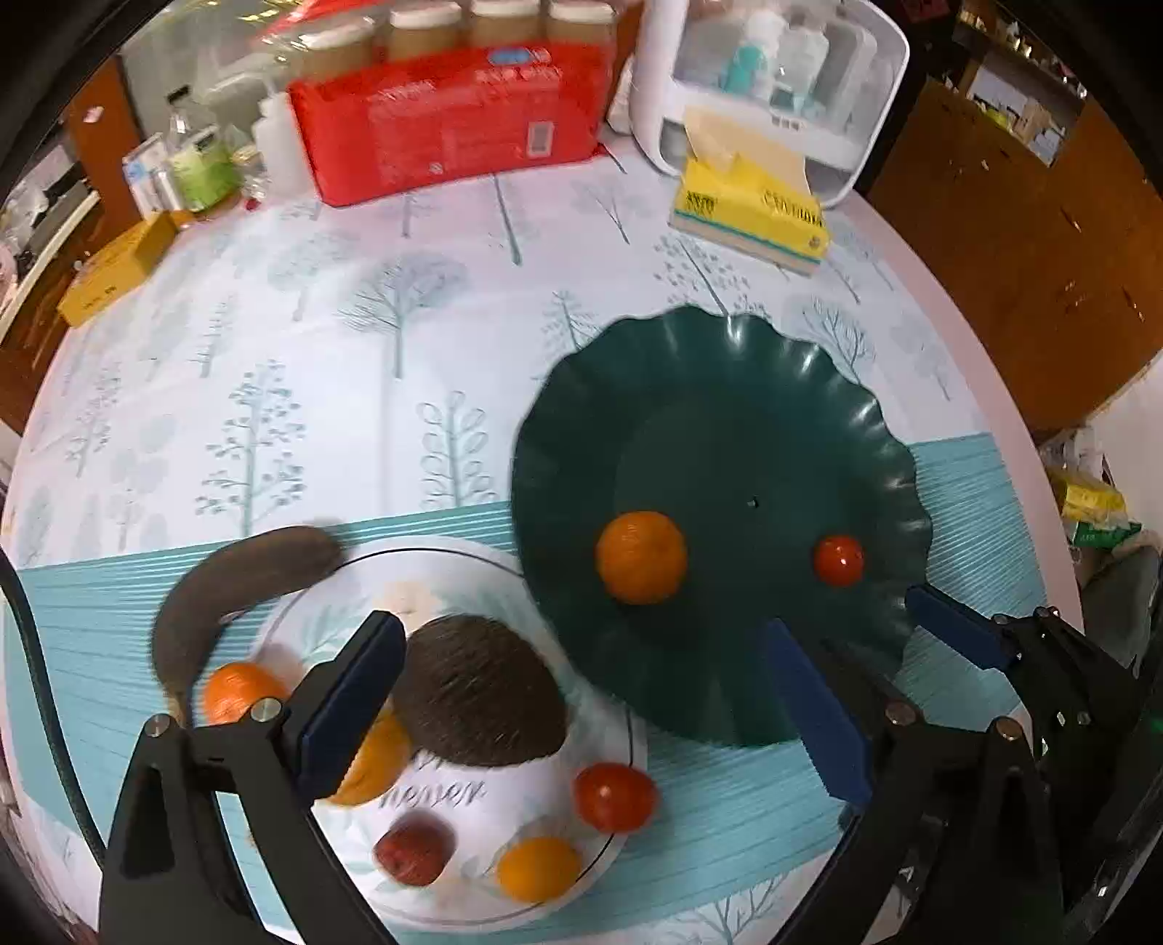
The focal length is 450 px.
If a laser pointer's dot moved from the red package to the dark brown banana on a screen displaying this picture, would it travel right or left?
Answer:
left
First claim: the red package is nearer the camera than the mandarin at (641, 557). Second claim: the mandarin at (641, 557) is nearer the camera than the red package. Which is true, the first claim or the second claim?
Answer:
the second claim
With one ping from a sonar on the camera, would it pick up the echo off the small dark red fruit at (413, 855) before the one off the red package?
Answer:
yes
Sorting the dark brown banana and the cherry tomato at (837, 560) by pixel x in ascending order, which comes first, the dark brown banana or the cherry tomato at (837, 560)?
Answer:
the dark brown banana
Is it wrong to say the small dark red fruit at (413, 855) isn't to the right of the red tomato at (614, 797)?
Answer:
no
To centre the yellow tissue box at (756, 211) in a zoomed-in view, which direction should the view window pan, right or left?
Answer:
right
